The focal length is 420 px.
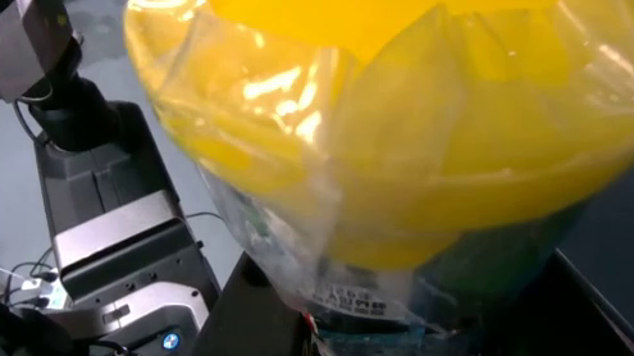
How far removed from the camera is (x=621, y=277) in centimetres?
22.0

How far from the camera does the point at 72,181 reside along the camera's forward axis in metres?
0.542

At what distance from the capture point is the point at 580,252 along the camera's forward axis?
9.14 inches

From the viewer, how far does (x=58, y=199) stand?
52.7cm

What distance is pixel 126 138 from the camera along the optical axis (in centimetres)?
58.4

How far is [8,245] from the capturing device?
152.9 centimetres

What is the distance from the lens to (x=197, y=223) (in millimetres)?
1441

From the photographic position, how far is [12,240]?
1537 mm

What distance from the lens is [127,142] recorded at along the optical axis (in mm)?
581
